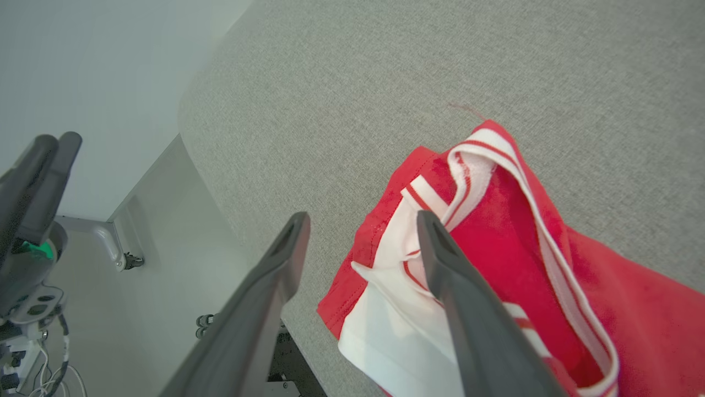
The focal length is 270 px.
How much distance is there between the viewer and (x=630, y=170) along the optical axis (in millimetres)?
147

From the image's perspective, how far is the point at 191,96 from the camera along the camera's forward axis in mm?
369

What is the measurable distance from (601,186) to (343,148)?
17.3 centimetres

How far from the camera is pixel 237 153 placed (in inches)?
11.50

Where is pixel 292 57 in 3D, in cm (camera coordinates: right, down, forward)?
(-6.3, -14.8, 29.0)

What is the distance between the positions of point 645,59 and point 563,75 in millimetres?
48

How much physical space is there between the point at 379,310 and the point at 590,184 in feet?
0.48

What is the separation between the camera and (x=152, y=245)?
85.1cm

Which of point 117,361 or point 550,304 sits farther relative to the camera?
point 117,361

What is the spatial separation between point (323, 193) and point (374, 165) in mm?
50

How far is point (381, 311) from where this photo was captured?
0.575ft

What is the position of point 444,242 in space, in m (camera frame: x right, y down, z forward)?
(0.030, 0.015, 0.087)

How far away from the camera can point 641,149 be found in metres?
0.15

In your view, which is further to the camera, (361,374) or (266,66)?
(266,66)

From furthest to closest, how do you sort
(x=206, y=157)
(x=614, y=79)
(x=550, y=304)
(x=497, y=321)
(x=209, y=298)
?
(x=209, y=298)
(x=206, y=157)
(x=614, y=79)
(x=550, y=304)
(x=497, y=321)

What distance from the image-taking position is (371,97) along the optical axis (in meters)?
0.23

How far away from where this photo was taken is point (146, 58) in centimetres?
55.7
